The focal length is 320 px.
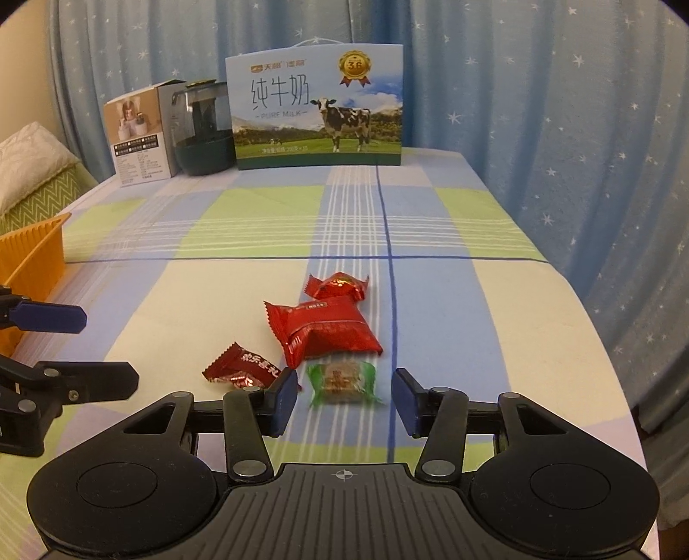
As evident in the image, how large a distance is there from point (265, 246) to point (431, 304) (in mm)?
166

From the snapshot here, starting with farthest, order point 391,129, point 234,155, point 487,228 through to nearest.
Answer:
point 234,155 → point 391,129 → point 487,228

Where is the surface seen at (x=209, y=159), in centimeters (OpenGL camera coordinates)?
(-22.5, 23.3, -47.5)

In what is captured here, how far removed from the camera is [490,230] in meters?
0.32

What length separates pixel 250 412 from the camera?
0.08 metres

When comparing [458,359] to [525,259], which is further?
[525,259]

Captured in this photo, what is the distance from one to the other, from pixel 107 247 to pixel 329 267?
0.967 feet

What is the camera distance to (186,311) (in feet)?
0.79

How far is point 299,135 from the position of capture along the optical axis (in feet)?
1.50

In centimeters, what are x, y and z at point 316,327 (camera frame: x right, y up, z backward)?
(-1.5, -1.7, -18.9)

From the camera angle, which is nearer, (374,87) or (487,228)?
(487,228)

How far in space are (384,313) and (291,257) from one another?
10.6cm

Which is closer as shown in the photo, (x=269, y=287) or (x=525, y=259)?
(x=269, y=287)

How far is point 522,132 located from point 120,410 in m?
0.74

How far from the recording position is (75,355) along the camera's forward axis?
20.0cm

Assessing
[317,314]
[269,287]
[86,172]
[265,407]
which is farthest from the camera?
[86,172]

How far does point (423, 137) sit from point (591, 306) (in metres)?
0.68

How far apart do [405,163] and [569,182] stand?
0.38 meters

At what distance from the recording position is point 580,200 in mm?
535

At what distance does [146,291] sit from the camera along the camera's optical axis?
10.25 inches

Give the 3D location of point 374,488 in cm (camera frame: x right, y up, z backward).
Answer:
(0.6, -3.5, -5.2)

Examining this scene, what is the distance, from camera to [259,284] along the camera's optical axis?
26.3cm

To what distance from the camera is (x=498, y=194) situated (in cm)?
61.9
